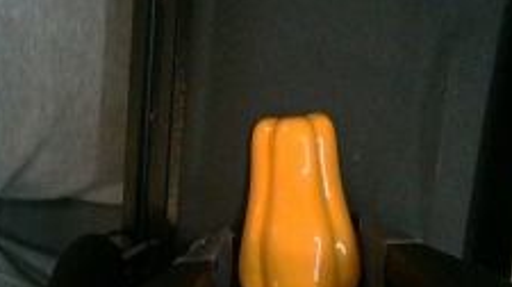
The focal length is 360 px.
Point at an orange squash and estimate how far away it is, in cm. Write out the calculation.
Location: (299, 258)
Edge pixels: (246, 217), (349, 217)
Size in the image = 349 - 246 = 103 px
True size: about 4.0 cm
Distance = focal length * true size / size in the image = 360 * 4.0 / 103 = 14.0 cm
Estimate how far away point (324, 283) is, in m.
0.134
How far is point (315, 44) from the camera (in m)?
0.153
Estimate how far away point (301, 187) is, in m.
0.137
